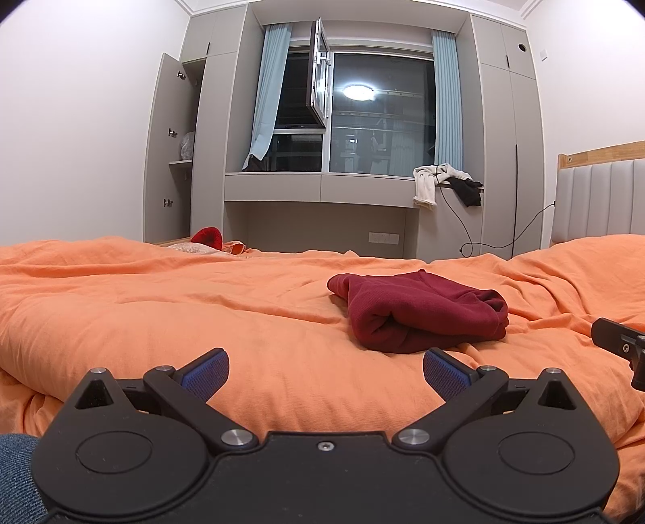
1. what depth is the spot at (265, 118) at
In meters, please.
2.21 meters.
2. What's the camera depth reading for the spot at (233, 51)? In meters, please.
1.78 meters.
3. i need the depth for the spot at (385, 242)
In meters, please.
2.50 meters.
